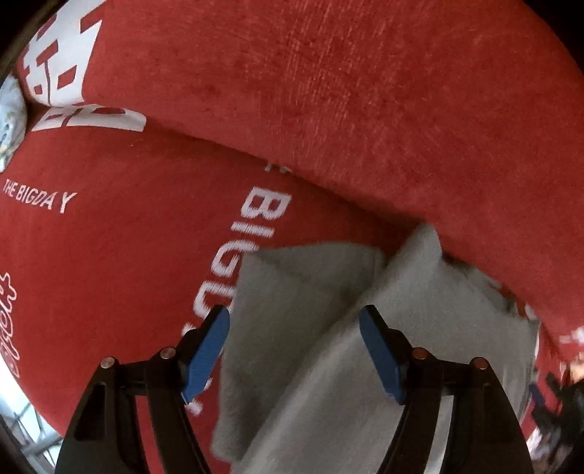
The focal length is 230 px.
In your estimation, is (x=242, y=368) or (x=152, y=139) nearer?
(x=242, y=368)

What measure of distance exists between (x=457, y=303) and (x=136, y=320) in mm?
331

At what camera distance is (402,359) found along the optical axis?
2.90 inches

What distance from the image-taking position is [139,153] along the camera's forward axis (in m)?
0.220

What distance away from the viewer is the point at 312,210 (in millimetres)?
217

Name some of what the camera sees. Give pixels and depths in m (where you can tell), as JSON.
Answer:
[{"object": "small grey garment", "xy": [328, 346]}, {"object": "thick red cushion", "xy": [365, 91]}, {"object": "red printed cover", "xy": [109, 255], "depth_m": 0.184}]

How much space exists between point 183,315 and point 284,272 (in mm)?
99

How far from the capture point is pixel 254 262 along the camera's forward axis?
0.192 metres

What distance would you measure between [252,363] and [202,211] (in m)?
0.146

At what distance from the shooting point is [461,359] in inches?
6.85

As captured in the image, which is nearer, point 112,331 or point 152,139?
point 112,331

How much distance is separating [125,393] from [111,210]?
0.709ft

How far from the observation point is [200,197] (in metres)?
0.211

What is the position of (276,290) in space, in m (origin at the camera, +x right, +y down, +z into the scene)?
(-0.011, 0.039, 0.184)

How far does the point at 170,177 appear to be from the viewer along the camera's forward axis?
8.41 inches

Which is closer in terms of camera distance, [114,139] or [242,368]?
[242,368]

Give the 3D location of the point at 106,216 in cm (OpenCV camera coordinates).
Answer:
(-20.9, -3.1, 19.4)

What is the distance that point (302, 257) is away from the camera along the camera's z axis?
194mm
